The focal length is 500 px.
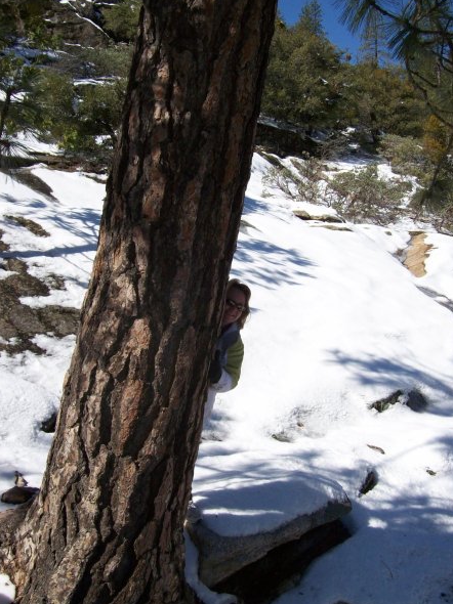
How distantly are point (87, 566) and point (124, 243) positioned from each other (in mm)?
978

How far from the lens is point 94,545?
1.51 m

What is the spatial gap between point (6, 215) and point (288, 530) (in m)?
4.66

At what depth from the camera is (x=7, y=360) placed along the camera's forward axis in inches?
141

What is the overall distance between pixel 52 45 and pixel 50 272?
7.16 feet

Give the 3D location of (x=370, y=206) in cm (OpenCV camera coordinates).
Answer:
(322, -214, 1107)

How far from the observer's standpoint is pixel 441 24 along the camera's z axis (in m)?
2.84

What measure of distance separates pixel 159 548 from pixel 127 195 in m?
1.11

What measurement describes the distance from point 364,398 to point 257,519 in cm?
233

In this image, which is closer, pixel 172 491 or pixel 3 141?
pixel 172 491

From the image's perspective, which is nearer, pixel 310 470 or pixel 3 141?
pixel 310 470

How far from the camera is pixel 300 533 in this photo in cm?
230

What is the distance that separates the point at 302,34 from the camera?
18.2m

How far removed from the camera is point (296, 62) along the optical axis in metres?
17.2

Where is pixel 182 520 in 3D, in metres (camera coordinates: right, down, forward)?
(-0.15, 0.73, 1.69)

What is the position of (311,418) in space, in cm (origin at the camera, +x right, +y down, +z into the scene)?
(68, 94, 402)

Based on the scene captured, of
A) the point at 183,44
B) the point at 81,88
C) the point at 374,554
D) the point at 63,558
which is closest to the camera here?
the point at 183,44

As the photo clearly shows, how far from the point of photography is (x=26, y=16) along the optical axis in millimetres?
14331

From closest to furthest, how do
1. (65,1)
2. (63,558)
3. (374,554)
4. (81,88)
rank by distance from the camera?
(63,558) < (374,554) < (81,88) < (65,1)

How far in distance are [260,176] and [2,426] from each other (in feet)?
33.2

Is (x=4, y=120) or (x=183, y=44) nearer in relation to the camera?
(x=183, y=44)

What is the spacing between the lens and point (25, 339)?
3.88m

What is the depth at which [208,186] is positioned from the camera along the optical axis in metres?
1.35
